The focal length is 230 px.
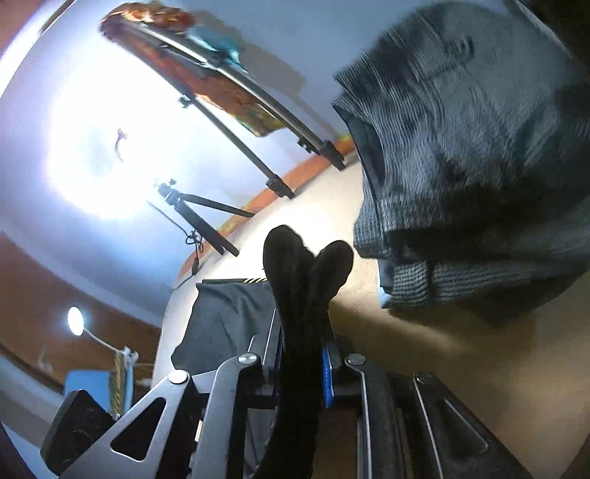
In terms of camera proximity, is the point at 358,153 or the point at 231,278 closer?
the point at 358,153

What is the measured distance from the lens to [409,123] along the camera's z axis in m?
0.13

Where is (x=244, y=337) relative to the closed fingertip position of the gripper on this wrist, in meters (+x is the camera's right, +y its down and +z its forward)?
(-0.073, 0.075, 0.158)

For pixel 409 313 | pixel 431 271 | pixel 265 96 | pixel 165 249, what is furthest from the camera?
pixel 165 249

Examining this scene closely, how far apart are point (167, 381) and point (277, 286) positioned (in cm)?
6.3

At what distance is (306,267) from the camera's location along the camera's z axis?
0.11 meters

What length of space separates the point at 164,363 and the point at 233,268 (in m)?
0.40

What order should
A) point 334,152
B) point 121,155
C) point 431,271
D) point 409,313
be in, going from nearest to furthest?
point 431,271
point 409,313
point 334,152
point 121,155

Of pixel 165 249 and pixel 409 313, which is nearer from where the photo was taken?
pixel 409 313

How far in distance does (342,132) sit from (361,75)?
24.1 cm

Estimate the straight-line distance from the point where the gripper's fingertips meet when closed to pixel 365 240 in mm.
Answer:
64

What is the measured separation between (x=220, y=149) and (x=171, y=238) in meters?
0.43

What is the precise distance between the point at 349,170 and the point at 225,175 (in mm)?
305

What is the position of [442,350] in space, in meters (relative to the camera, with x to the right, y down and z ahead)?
(0.108, 0.071, 0.134)

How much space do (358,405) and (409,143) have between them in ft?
0.48

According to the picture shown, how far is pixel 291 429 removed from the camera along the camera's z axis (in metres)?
0.08

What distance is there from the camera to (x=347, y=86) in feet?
0.53

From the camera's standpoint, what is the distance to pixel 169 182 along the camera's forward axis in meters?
0.38

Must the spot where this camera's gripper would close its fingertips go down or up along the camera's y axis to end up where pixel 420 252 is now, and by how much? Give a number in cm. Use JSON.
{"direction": "up", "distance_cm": 3.8}

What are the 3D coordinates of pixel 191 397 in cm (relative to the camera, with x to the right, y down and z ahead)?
(-3.8, 5.0, 6.2)

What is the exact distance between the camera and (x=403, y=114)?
13.8cm

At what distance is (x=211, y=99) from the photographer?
275 mm

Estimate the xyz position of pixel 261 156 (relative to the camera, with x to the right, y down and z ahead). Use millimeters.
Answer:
(-77, -209, 440)

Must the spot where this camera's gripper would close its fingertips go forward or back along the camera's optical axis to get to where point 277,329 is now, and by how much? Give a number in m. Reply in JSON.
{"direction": "back", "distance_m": 0.025}

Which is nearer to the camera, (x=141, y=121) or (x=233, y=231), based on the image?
(x=141, y=121)

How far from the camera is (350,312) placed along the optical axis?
0.21m

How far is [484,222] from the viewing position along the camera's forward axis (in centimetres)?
8.1
